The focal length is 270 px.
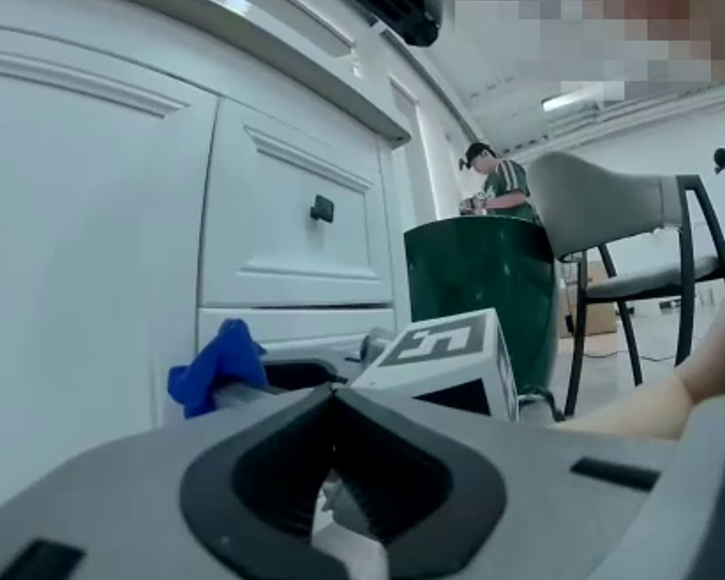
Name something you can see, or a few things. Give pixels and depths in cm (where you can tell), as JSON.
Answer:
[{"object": "dark green bin", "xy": [480, 288], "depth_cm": 85.3}, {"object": "chair", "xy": [621, 215]}]

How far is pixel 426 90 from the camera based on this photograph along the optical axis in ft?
7.842

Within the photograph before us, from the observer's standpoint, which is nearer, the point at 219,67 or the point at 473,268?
the point at 219,67

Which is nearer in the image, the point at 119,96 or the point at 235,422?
the point at 235,422

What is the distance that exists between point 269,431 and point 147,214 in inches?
8.30

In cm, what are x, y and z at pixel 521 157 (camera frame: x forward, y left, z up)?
(323.7, -227.8, 179.6)

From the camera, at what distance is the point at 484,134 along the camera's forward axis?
10.491ft

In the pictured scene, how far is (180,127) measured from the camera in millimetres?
192

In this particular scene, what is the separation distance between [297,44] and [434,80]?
3.002 meters

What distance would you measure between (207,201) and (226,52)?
0.209m

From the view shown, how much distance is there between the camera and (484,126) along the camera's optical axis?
307.1 cm

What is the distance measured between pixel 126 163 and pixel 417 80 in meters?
3.047

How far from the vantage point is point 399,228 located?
0.471m

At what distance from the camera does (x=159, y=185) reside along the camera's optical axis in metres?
0.182

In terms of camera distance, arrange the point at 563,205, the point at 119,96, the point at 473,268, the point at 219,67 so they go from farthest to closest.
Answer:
1. the point at 473,268
2. the point at 563,205
3. the point at 219,67
4. the point at 119,96

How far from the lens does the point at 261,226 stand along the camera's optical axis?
0.264 meters

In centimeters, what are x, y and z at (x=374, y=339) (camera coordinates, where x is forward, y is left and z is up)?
(17.9, -0.8, -3.3)

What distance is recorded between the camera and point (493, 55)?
2.125 metres
